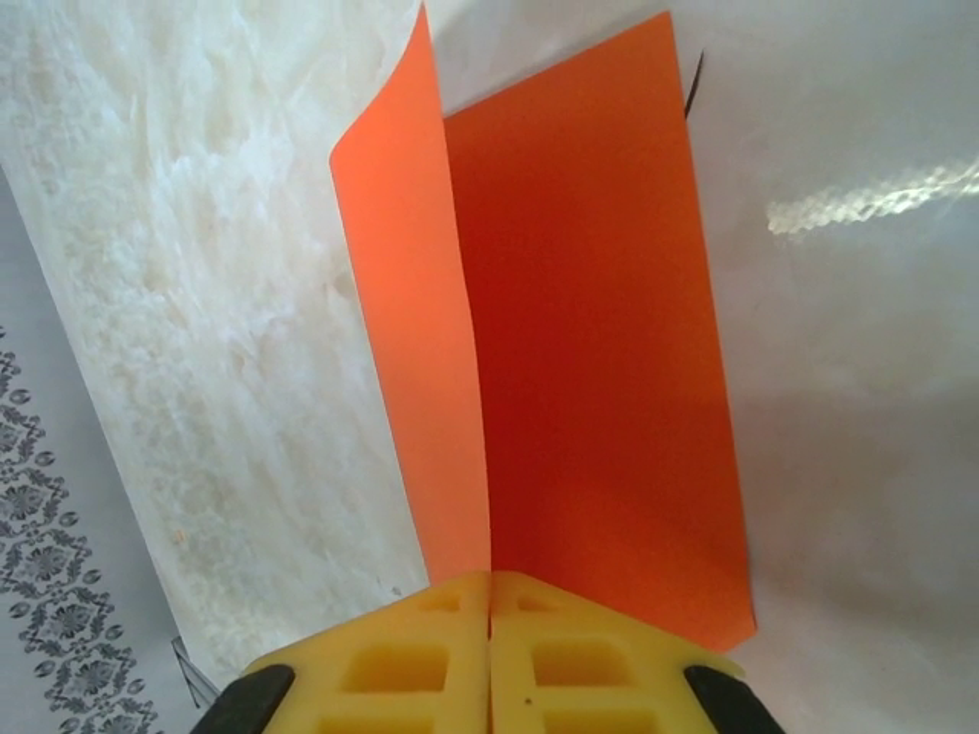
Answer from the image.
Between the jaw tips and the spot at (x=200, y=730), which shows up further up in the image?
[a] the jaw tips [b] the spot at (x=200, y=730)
[a] the jaw tips

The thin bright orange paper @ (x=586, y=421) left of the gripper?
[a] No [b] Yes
[a] No

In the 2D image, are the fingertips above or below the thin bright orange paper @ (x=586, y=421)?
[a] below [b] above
[a] below

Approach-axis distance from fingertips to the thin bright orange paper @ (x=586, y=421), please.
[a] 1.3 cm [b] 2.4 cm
[b] 2.4 cm

